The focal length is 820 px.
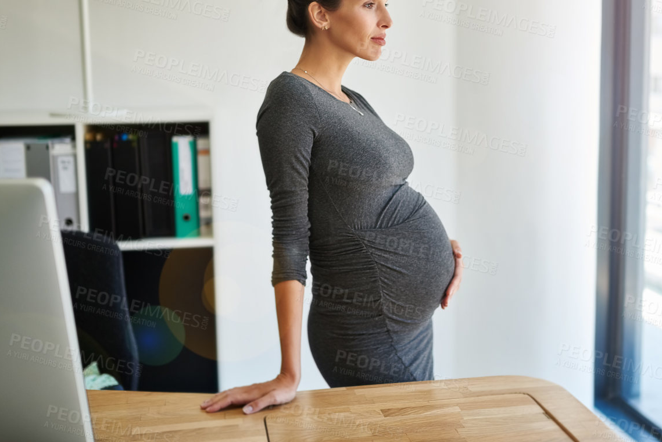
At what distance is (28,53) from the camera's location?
3028 mm

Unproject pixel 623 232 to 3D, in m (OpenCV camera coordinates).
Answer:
(1.15, 0.05, 3.13)

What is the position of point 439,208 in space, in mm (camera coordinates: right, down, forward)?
(445, -51, 3315)

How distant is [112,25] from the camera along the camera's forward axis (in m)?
3.04

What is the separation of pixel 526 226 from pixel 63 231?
5.63ft

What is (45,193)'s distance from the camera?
0.98m

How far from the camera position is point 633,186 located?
3060 mm

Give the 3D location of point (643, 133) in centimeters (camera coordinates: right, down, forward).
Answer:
(117, -33, 298)

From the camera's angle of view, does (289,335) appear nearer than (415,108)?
Yes

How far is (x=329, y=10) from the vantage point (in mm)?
1753

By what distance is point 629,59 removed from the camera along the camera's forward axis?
2983 millimetres

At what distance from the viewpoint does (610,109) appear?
3.08 meters

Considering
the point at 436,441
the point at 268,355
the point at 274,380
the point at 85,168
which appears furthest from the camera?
the point at 268,355

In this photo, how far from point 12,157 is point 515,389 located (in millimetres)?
1969

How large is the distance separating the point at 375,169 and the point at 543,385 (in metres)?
0.53

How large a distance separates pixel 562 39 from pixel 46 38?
1.90 metres

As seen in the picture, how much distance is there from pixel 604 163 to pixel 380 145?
5.74 ft

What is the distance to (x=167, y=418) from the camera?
139 cm

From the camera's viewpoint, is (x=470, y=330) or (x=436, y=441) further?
(x=470, y=330)

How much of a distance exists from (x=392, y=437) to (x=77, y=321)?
4.43 ft

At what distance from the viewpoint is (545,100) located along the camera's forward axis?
10.0 feet

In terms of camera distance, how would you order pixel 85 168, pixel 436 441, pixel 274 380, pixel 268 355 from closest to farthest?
pixel 436 441
pixel 274 380
pixel 85 168
pixel 268 355
